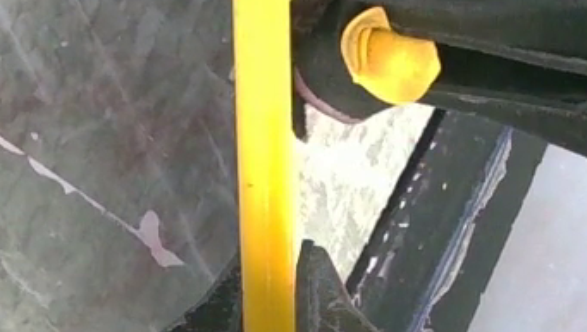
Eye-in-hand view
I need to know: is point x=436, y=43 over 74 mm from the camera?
yes
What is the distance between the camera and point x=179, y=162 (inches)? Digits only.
12.9
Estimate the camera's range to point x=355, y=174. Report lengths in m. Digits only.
0.407
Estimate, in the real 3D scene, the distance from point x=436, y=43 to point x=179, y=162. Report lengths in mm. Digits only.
188
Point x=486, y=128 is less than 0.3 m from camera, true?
no
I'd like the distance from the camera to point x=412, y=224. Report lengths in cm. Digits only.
44.6
